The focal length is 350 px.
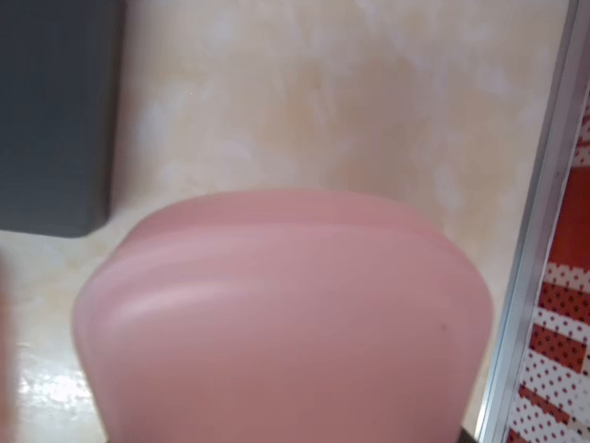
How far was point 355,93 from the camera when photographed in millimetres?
180

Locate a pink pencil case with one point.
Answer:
(284,332)

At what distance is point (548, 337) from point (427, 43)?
0.216 m

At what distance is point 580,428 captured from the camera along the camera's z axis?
0.742ft

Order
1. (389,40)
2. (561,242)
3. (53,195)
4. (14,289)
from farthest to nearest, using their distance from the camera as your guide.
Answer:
1. (561,242)
2. (389,40)
3. (14,289)
4. (53,195)

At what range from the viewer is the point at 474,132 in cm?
19.5

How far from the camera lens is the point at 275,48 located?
17.1 centimetres

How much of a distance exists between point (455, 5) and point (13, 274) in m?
0.244

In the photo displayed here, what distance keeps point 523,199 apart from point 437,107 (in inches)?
2.80

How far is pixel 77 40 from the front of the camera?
0.133 metres

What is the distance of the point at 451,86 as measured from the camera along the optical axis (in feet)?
0.625

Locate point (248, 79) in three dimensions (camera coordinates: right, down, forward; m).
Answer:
(-0.022, -0.061, 0.169)

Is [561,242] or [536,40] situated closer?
[536,40]

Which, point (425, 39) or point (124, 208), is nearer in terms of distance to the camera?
point (124, 208)

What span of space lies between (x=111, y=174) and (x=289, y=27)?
0.103 meters

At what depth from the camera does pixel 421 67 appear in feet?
0.613

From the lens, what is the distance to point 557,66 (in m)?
0.203

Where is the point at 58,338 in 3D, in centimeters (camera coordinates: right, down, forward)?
(-11.1, 5.1, 15.8)
